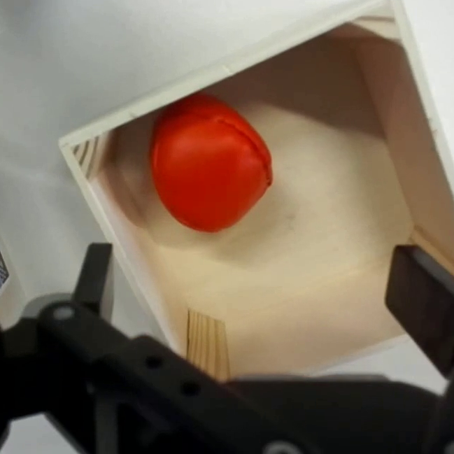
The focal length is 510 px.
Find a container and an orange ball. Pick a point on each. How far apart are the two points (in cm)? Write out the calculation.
Container: pixel (261, 292), depth ≈ 27.1 cm
Orange ball: pixel (212, 159), depth ≈ 20.6 cm
Difference across the image ≈ 7.3 cm
Depth difference = 27.1 - 20.6 = 6.5 cm
Straight-line distance = √(difference across the image² + depth difference²) = √(7.3² + 6.5²) = 9.8 cm
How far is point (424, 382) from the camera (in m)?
0.28
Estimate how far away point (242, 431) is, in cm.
7.3
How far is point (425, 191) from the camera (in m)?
0.22
